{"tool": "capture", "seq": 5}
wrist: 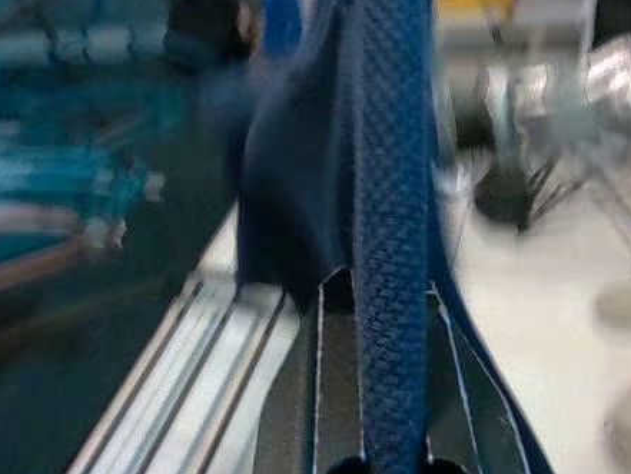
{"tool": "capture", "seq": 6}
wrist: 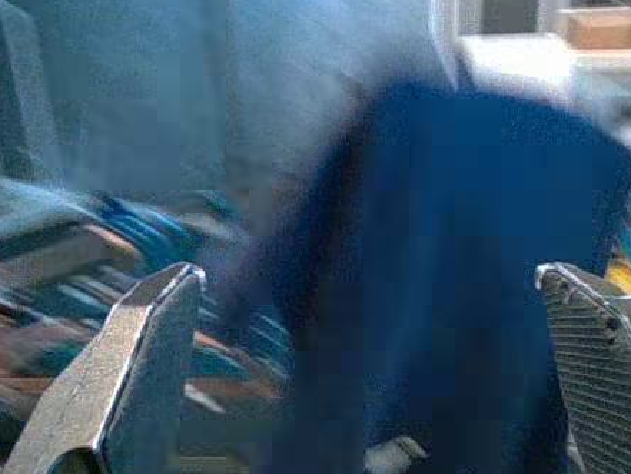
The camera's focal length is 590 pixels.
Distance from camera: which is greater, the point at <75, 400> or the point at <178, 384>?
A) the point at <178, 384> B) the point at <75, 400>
A
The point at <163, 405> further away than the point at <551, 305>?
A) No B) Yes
A
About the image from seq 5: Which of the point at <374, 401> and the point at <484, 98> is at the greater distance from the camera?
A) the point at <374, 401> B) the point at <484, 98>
B
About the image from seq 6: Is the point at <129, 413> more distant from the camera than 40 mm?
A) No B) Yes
B
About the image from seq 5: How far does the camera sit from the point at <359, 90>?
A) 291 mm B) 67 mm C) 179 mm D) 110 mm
B
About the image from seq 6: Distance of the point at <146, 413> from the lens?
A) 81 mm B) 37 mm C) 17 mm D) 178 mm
A
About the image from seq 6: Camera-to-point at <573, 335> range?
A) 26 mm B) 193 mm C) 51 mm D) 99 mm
D
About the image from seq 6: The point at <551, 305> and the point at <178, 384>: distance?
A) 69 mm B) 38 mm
A
